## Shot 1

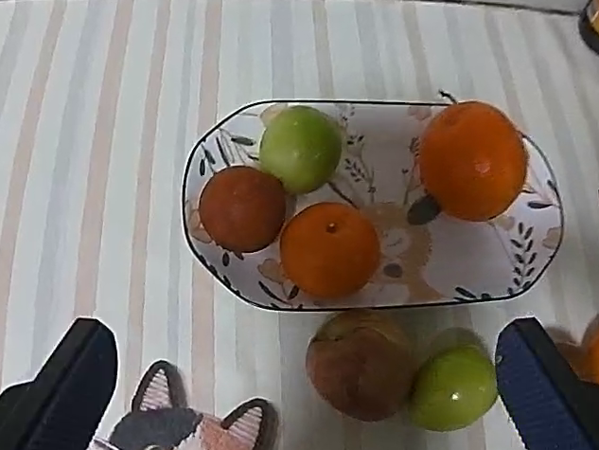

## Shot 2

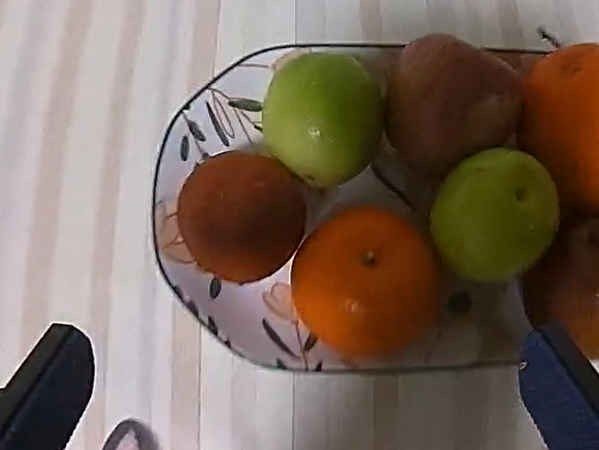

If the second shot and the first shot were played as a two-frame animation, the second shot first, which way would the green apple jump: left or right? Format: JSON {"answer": "left"}
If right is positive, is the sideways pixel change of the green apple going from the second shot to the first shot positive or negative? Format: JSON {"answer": "negative"}
